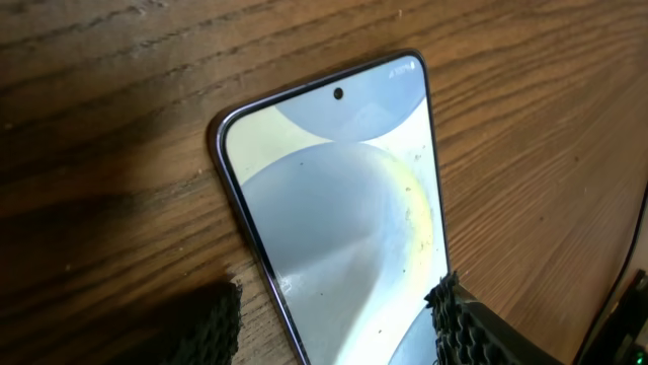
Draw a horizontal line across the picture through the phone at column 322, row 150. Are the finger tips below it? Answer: yes
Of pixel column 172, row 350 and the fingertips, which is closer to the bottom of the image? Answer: pixel column 172, row 350
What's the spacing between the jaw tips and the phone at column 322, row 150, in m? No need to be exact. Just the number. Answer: 0.04
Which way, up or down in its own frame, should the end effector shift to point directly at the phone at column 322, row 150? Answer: up
